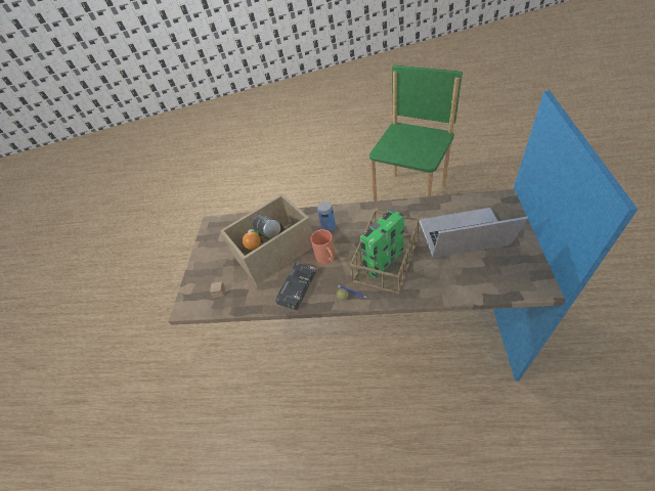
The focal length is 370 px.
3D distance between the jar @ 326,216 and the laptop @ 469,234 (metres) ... 0.56
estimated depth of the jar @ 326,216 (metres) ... 1.54
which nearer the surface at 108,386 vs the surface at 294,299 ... surface at 294,299
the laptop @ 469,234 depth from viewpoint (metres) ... 1.31
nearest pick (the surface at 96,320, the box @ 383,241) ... box @ 383,241
